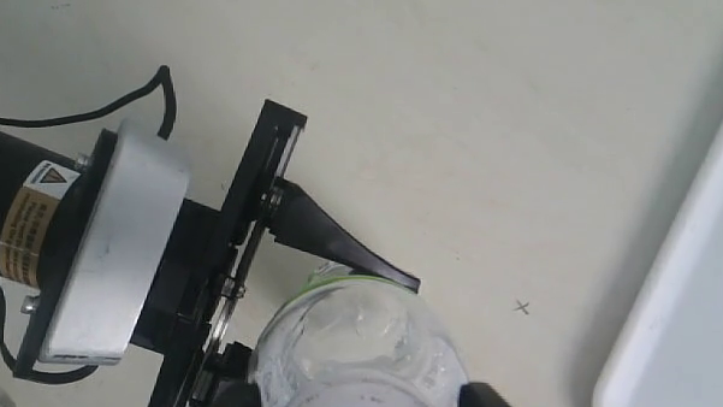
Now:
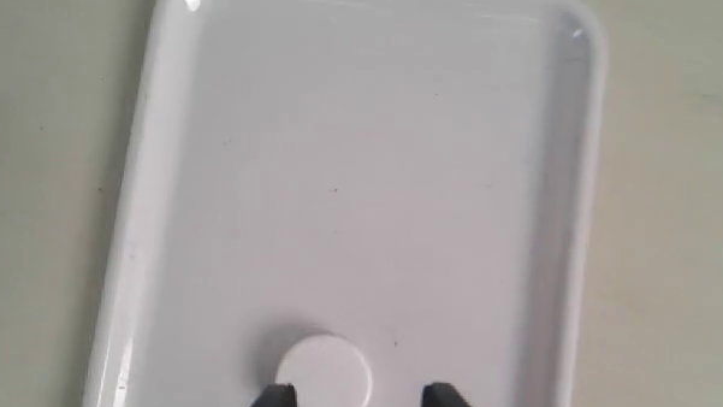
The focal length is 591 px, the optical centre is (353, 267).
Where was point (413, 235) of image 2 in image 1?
out of view
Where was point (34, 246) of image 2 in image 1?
[607, 190]
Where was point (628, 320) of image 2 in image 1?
out of view
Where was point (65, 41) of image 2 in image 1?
[683, 39]
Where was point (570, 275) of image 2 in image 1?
out of view
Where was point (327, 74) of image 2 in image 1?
out of view
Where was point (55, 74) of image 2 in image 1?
[667, 62]
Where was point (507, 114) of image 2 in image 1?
out of view
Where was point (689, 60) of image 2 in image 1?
out of view
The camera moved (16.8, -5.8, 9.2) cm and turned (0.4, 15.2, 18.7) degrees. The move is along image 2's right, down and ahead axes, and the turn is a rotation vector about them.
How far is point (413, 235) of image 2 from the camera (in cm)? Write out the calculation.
Same point in image 1: out of view, so can't triangulate
Estimated depth ≈ 25.1 cm
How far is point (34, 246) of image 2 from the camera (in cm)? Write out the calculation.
Same point in image 1: (607, 190)
Lens distortion: small
Corrected for the turn = (607, 190) rotated by (-0.4, -15.2, -18.7) degrees = (405, 151)
Shift in x = 405 - 34 = 371 px
Pixels from centre = 405 - 353 = 52 px
Depth = (focal length * move right - pixels from centre * move ahead) / shift = (591 * 16.8 - 52 * 9.2) / 371 = (9928.8 - 478.4) / 371 = 9450.4 / 371 = 25.5 cm
